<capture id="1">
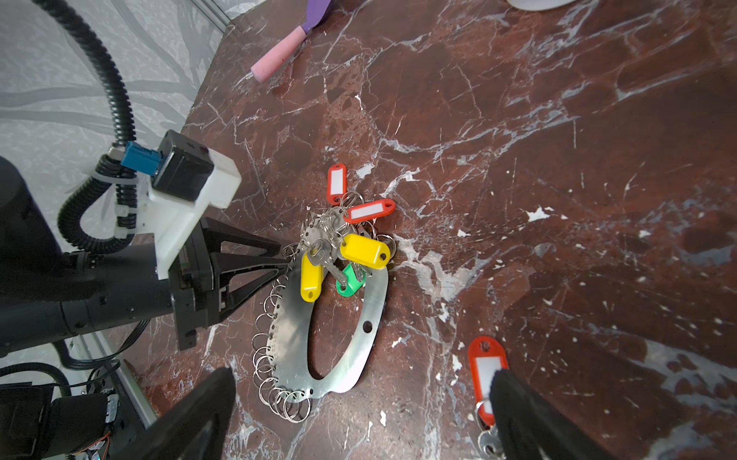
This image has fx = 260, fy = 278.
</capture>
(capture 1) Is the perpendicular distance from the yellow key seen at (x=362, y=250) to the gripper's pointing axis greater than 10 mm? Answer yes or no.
yes
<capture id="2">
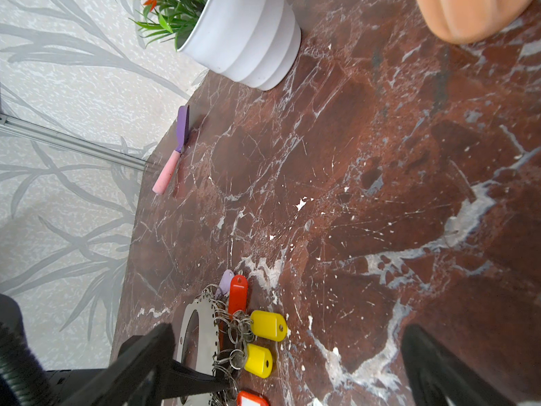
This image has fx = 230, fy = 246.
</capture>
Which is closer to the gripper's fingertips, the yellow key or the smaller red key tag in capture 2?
the yellow key
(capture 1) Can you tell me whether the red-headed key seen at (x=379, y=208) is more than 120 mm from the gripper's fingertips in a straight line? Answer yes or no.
yes
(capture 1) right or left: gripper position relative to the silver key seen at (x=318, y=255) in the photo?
right
